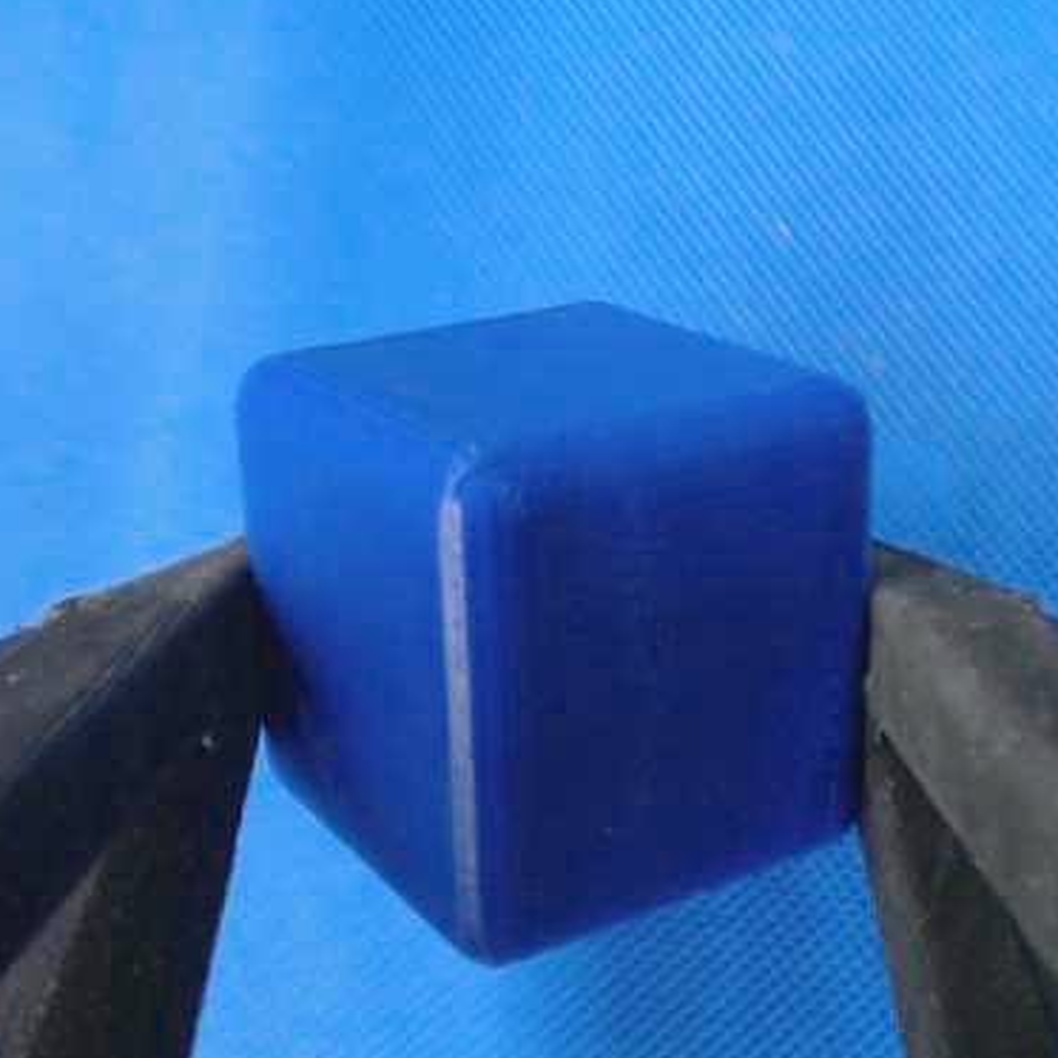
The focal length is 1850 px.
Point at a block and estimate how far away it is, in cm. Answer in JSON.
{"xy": [556, 610], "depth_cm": 11.6}
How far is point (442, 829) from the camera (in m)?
0.120
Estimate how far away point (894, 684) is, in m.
0.135
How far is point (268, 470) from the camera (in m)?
0.136
